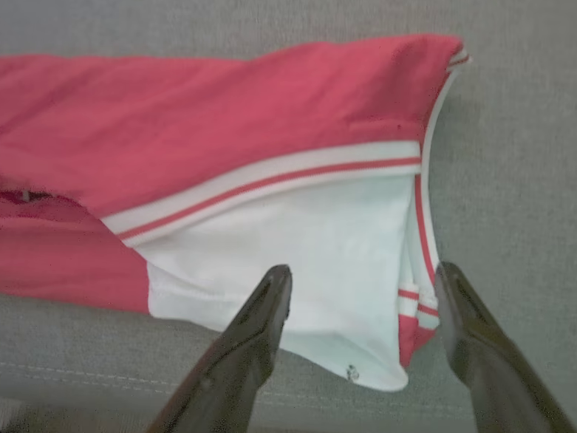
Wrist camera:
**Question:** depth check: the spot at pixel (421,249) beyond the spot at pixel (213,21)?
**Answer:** no

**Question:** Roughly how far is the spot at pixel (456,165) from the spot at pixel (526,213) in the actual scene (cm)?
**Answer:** Approximately 4.7 centimetres.

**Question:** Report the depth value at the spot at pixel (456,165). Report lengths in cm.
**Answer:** Estimated at 19.3 centimetres.

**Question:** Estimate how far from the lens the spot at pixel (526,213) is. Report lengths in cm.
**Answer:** Approximately 18.0 centimetres.

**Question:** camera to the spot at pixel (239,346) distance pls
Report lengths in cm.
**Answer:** It's 8.1 centimetres away.

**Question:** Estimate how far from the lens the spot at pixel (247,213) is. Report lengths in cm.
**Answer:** 18.4 centimetres.

